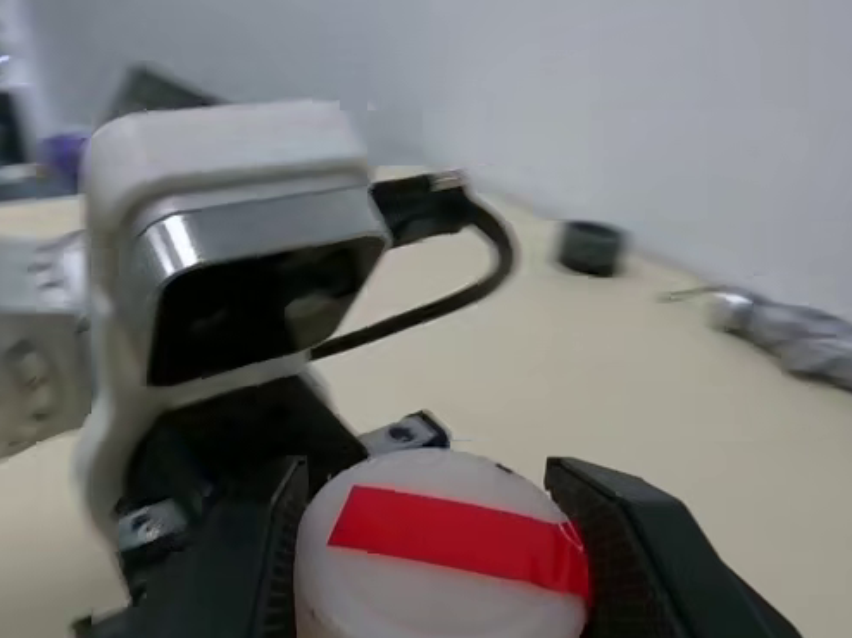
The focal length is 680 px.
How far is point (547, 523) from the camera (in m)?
0.09
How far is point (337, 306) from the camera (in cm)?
13.5
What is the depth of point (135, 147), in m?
0.11
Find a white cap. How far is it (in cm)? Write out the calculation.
Pixel: (442, 581)
Opposite edges: (297, 612), (585, 612)
Span in pixels = 585 - 297 = 288 px
Physical span ≈ 3.4 cm
Depth = focal length · physical span / span in pixels = 680 · 3.4 / 288 = 8.0 cm
